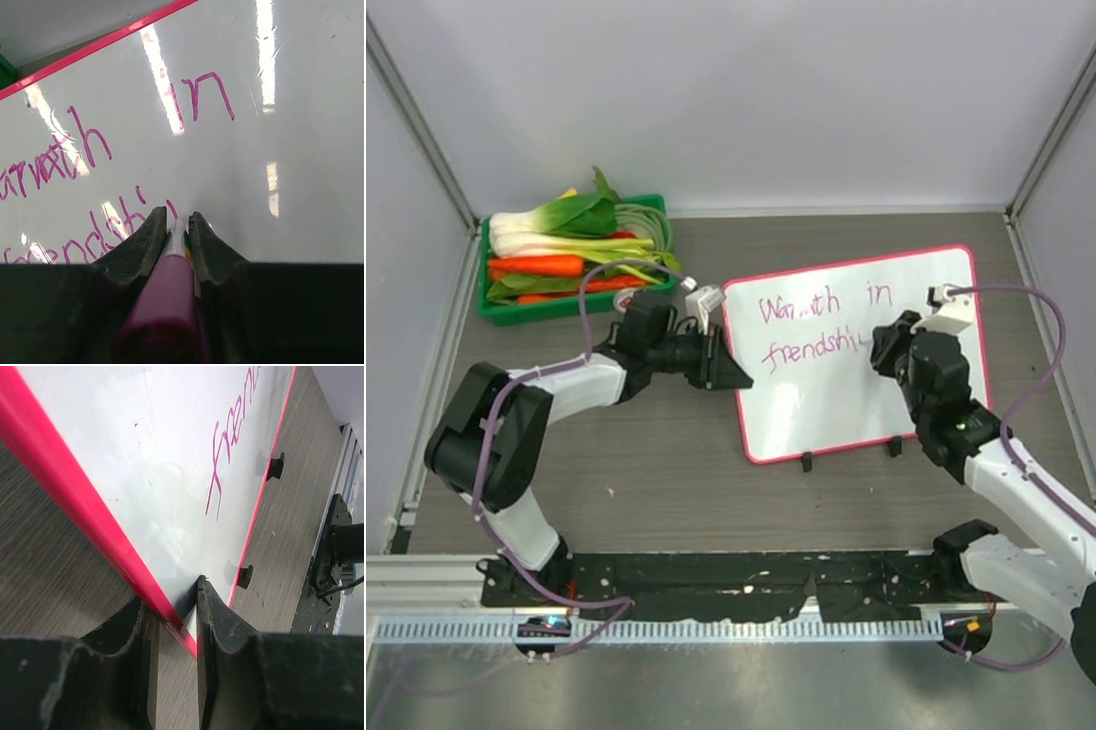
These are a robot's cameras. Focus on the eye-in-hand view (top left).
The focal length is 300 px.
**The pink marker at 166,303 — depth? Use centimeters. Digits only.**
6.5

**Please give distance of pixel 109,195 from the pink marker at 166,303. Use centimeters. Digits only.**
15.8

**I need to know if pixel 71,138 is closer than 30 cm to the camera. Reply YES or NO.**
YES

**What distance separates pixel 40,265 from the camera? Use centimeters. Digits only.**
3.4

